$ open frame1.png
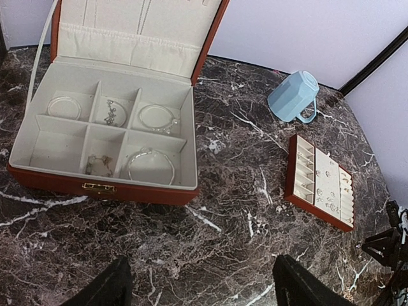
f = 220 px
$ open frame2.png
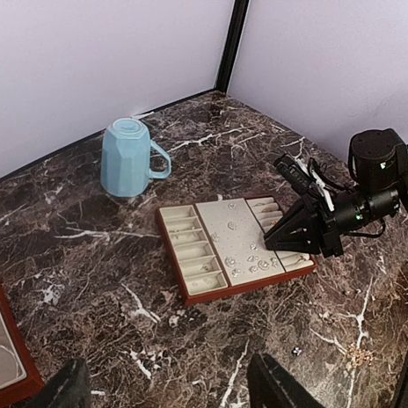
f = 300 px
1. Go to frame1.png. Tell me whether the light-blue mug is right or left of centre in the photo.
right
